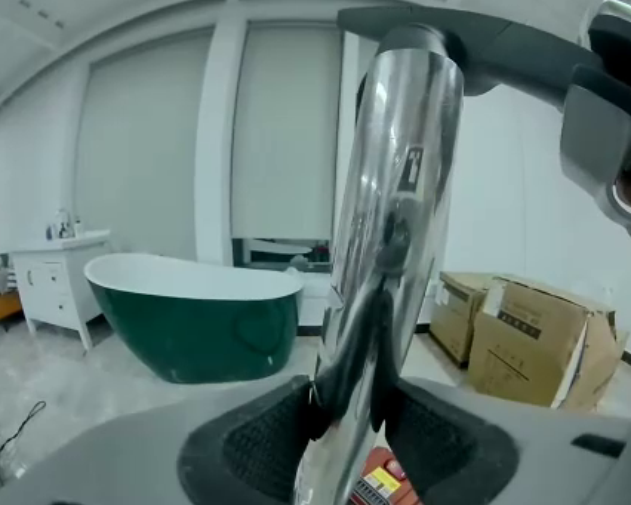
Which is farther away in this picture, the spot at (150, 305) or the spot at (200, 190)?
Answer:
the spot at (200, 190)
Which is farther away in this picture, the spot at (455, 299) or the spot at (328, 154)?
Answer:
the spot at (328, 154)
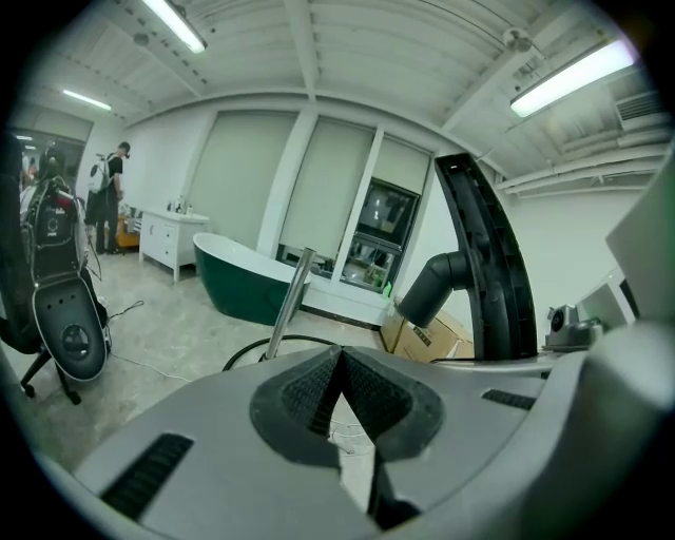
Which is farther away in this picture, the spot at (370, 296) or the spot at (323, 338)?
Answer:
the spot at (370, 296)
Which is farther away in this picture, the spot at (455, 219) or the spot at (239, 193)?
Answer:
the spot at (239, 193)
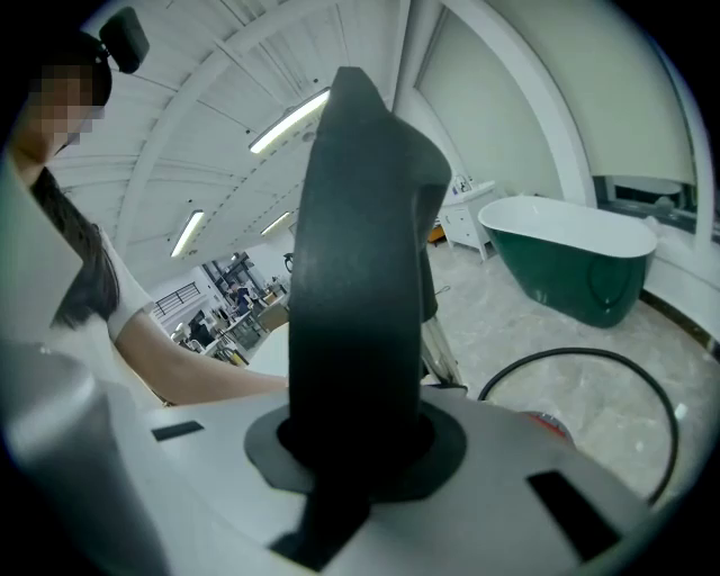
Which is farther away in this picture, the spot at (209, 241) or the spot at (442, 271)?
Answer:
the spot at (209, 241)
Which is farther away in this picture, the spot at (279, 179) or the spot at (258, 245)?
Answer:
the spot at (258, 245)
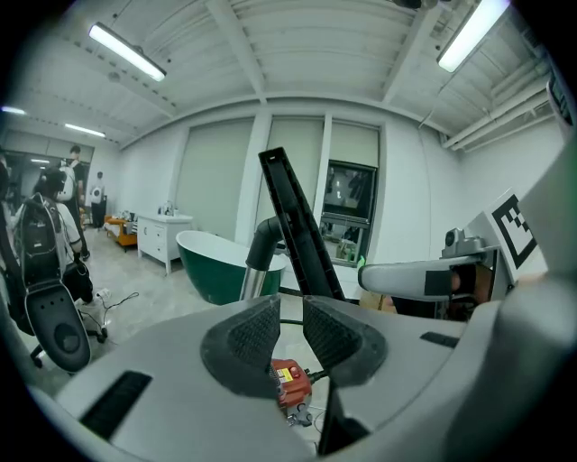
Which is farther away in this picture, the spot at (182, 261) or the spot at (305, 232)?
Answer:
the spot at (182, 261)
